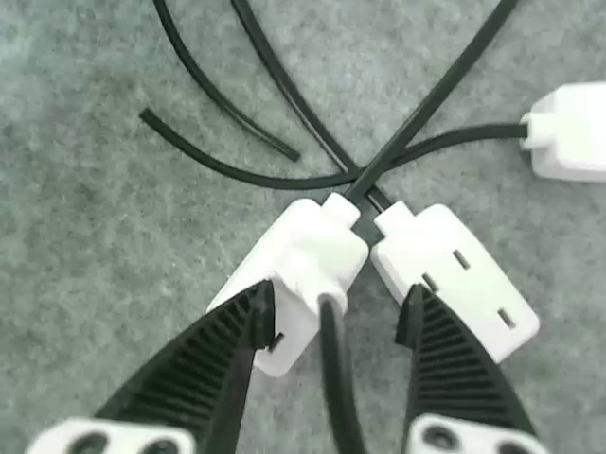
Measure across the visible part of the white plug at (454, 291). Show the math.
True size ≈ 5.7 cm
Edges: (388, 209), (506, 356)
Apparent size = √((506 − 388)² + (356 − 209)²) = 189 px
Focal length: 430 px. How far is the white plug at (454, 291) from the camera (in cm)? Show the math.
Distance from the camera = focal length × true size ÷ apparent size = 430 × 5.7 ÷ 189 = 13.0 cm
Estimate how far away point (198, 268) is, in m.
0.142
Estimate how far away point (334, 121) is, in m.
0.149
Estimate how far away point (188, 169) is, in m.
0.144
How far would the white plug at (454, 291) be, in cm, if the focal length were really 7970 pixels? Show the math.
Distance from the camera = focal length × true size ÷ apparent size = 7970 × 5.7 ÷ 189 = 240.4 cm
